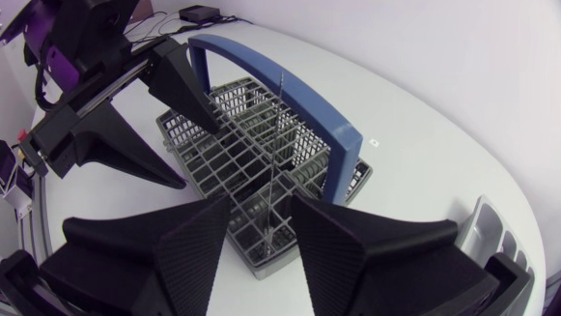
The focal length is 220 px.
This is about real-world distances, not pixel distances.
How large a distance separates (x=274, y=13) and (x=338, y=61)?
1.102 feet

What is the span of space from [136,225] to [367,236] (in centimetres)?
7.5

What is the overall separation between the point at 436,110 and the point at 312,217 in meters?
0.603

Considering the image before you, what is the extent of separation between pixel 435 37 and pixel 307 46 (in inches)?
16.23

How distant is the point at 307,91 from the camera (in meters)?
0.122

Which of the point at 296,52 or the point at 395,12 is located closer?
the point at 395,12

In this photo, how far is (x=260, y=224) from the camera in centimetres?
17.0

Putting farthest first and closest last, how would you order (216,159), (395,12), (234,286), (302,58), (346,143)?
1. (302,58)
2. (395,12)
3. (234,286)
4. (216,159)
5. (346,143)

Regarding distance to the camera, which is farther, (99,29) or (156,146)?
(156,146)

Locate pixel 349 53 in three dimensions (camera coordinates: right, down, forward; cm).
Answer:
(22.0, -32.0, 60.7)

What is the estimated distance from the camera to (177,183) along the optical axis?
129mm

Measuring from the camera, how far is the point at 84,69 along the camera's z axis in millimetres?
82

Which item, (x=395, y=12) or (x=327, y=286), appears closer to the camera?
(x=327, y=286)

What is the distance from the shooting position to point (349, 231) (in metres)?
0.067

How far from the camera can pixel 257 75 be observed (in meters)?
0.134

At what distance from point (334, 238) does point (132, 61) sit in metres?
0.181

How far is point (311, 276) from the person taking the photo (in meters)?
0.100

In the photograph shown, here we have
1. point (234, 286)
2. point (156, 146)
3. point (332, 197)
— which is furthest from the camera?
point (156, 146)

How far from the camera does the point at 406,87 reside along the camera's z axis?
0.534 meters

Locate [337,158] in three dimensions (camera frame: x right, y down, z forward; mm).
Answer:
(30, 0, 111)

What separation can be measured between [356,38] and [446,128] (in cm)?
36.1

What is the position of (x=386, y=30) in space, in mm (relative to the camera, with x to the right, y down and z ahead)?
(298, -337, 473)

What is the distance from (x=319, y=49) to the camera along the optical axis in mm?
645
